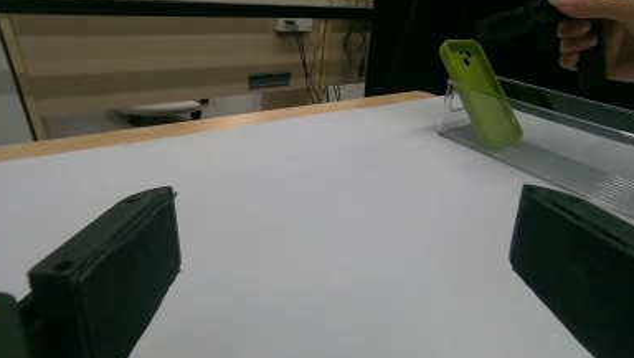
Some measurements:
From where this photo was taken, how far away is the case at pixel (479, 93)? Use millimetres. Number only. 427
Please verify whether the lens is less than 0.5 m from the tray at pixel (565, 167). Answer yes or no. yes
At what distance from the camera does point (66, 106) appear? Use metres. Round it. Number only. 1.22
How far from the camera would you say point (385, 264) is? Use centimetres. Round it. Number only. 25
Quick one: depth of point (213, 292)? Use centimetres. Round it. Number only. 21
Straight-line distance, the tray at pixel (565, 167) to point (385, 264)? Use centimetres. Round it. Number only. 26
